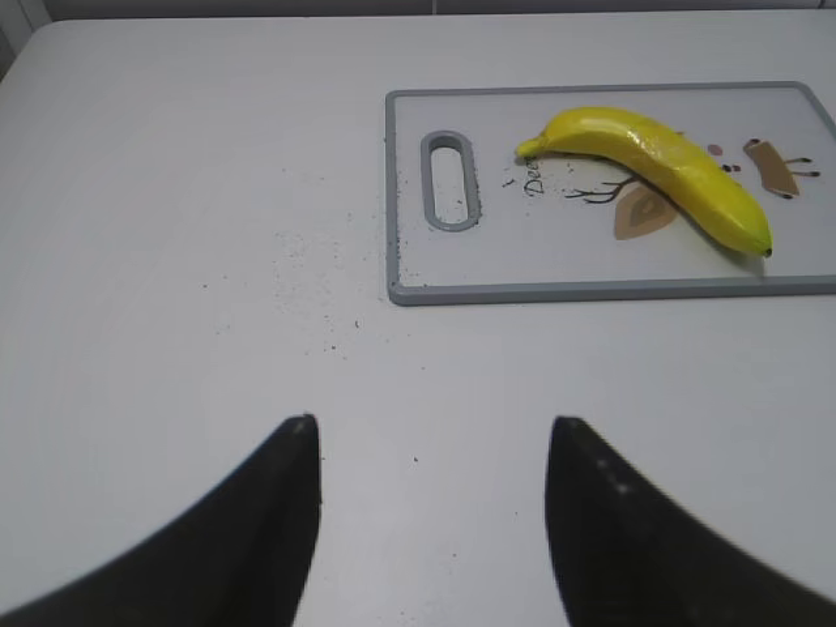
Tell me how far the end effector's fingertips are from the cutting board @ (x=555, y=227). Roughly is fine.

approx. 35 centimeters

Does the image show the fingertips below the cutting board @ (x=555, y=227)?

yes

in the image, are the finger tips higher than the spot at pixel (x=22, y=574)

yes

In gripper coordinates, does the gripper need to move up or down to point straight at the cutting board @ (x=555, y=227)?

down

